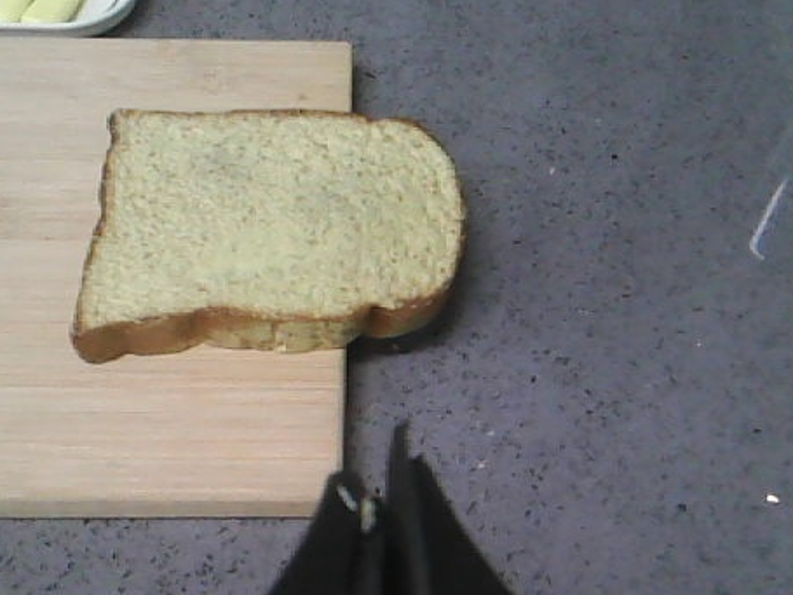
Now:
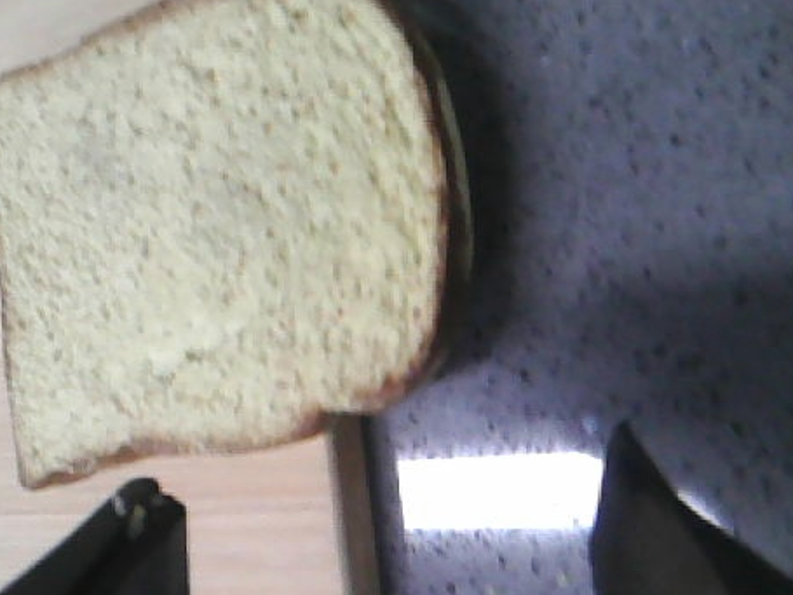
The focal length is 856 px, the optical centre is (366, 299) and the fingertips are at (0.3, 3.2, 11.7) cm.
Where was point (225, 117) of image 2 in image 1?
[331, 164]
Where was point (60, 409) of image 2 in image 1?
[138, 285]
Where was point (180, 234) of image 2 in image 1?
[283, 208]
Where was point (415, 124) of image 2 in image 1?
[452, 193]
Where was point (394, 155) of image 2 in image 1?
[437, 202]
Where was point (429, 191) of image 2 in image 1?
[457, 220]
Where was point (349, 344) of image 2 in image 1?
[396, 277]
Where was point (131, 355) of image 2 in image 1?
[220, 262]
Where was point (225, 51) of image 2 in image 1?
[338, 138]
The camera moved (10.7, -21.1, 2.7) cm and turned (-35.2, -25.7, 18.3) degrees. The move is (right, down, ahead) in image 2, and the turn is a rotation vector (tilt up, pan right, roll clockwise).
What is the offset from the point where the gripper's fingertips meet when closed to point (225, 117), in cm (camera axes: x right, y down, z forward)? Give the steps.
Same point in image 1: (331, 164)
Lens distortion: small
With the camera's turn undone = (331, 164) rotated by (35.2, 25.7, -18.3) degrees = (629, -632)
Disparity in y = -632 − 117 = -749 px
Pixels from centre = -632 − 299 = -931 px
Depth = (focal length × move down − pixels from centre × move ahead) ÷ disparity = (856 × (-21.1) − (-931) × 2.7) ÷ (-749) = (-18061.6 − (-2513.7)) ÷ (-749) = -15547.9 ÷ (-749) = 20.8 cm
Right of the camera = (x − centre x) × depth ÷ focal length = (225 − 366) × 20.8 ÷ 856 = -3.4 cm
Down from the camera = (y − centre y) × depth ÷ focal length = (117 − 299) × 20.8 ÷ 856 = -4.4 cm
Offset = (right, down, depth) − fingertips = (-3.4, -4.4, 20.8) − (0.3, 3.2, 11.7) = (-3.7, -7.6, 9.1) cm
Between the fingers? no
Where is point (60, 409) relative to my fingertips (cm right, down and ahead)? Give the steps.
Same point in image 1: (138, 285)
Lens distortion: small
With the camera's turn undone = (138, 285) rotated by (35.2, 25.7, -18.3) degrees = (438, -291)
Disparity in y = -291 − 409 = -700 px
Pixels from centre = -291 − 299 = -590 px
Depth = (focal length × move down − pixels from centre × move ahead) ÷ disparity = (856 × (-21.1) − (-590) × 2.7) ÷ (-700) = (-18061.6 − (-1593)) ÷ (-700) = -16468.6 ÷ (-700) = 23.5 cm
Right of the camera = (x − centre x) × depth ÷ focal length = (60 − 366) × 23.5 ÷ 856 = -8.4 cm
Down from the camera = (y − centre y) × depth ÷ focal length = (409 − 299) × 23.5 ÷ 856 = 3.0 cm
Offset = (right, down, depth) − fingertips = (-8.4, 3.0, 23.5) − (0.3, 3.2, 11.7) = (-8.7, -0.2, 11.8) cm
Between the fingers? no
